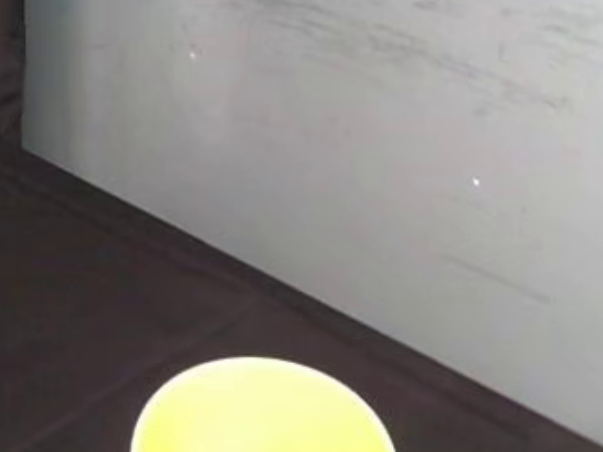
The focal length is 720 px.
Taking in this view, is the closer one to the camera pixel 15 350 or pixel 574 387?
pixel 15 350

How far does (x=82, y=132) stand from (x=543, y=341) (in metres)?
0.738

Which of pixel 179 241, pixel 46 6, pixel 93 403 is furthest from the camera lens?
pixel 46 6

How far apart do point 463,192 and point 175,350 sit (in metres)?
0.398

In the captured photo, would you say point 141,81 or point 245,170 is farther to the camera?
point 141,81

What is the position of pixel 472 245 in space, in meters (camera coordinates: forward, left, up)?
(0.771, -0.175, -0.021)

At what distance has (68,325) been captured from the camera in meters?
0.479

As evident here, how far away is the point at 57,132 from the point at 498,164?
72.6 cm

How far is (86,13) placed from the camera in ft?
3.387

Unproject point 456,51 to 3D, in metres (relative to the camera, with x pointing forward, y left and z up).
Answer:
(0.735, -0.148, 0.169)

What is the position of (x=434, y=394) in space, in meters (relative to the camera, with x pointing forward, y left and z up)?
(0.488, -0.088, -0.113)

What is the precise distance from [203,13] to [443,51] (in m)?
0.324

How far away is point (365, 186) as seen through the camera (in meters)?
0.830

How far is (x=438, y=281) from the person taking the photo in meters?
0.806

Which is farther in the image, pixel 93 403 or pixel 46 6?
pixel 46 6

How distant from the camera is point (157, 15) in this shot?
3.129ft

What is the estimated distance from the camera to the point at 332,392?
6.76 inches

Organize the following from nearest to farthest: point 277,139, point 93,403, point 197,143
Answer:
point 93,403, point 277,139, point 197,143

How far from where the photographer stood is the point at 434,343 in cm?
82.6

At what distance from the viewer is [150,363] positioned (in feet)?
1.507

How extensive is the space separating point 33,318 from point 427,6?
0.491 m

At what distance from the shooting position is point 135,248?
592 millimetres

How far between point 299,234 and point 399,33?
0.881ft
